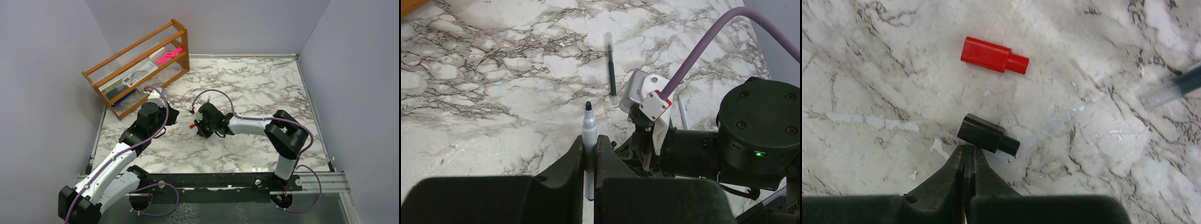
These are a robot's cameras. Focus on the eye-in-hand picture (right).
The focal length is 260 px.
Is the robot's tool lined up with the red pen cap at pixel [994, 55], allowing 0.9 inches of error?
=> no
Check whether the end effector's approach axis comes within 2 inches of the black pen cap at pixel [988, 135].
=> yes
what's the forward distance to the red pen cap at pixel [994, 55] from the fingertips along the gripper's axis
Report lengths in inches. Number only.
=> 1.0
